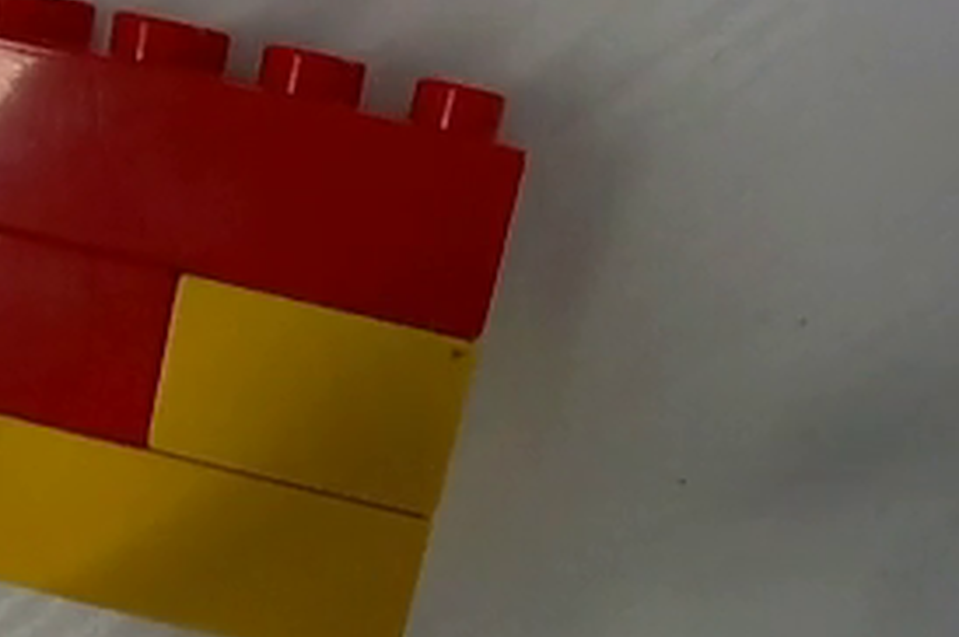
Suppose the image is a map with north at the bottom. Is the yellow lego seen at column 302, row 393 north of the red lego seen at column 131, row 155?
Answer: yes
In a photo editor, should I drag the red lego seen at column 131, row 155 right or left to bring it horizontally closer to the yellow lego seen at column 302, row 393?
Answer: right
Which side of the yellow lego seen at column 302, row 393 needs a block so the red lego seen at column 131, row 155 can't slide sideways into it, right or left, from the camera's view?
Answer: left
